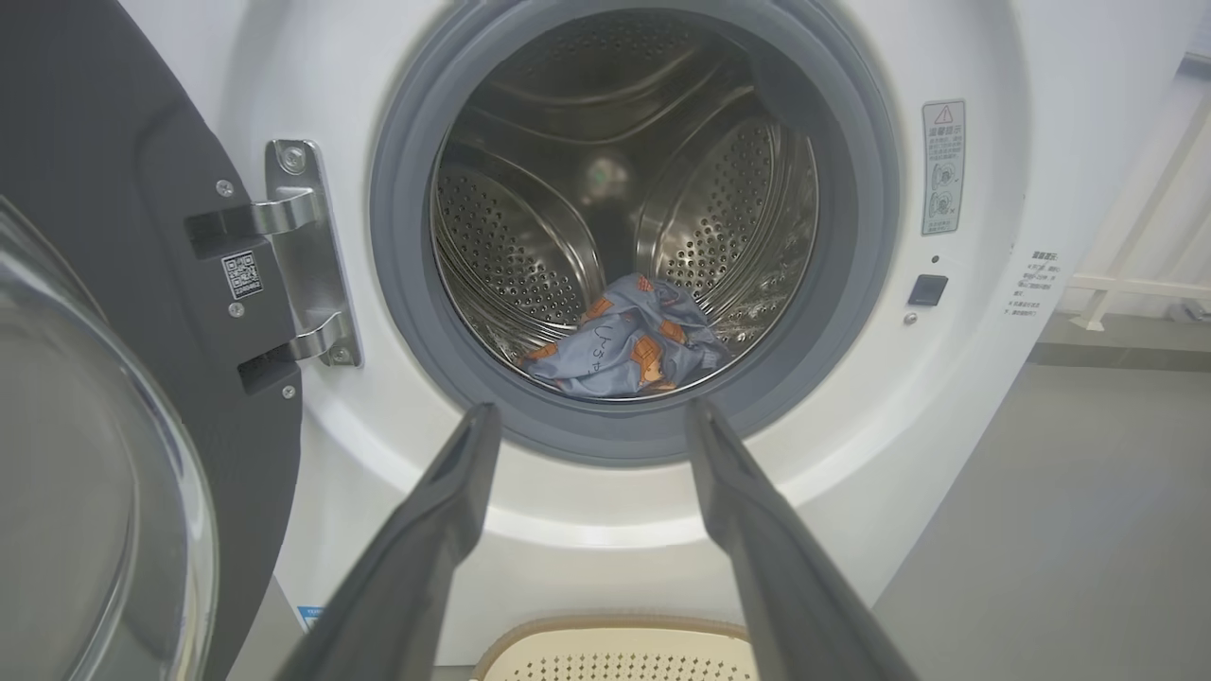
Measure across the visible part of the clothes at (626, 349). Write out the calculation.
Actual size ~ 15.7 cm
Endpoints: (563, 391), (696, 304)
Size in pixels = sqrt((696 - 563)**2 + (391 - 304)**2) = 159 px
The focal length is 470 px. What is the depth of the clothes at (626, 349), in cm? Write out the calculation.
Depth = focal length * actual size / size in pixels = 470 * 15.7 / 159 = 46.4 cm
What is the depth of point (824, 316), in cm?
33.3
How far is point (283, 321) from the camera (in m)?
0.247
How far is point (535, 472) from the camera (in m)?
0.362
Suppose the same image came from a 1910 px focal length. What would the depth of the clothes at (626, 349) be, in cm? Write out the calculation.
Depth = focal length * actual size / size in pixels = 1910 * 15.7 / 159 = 188.6 cm
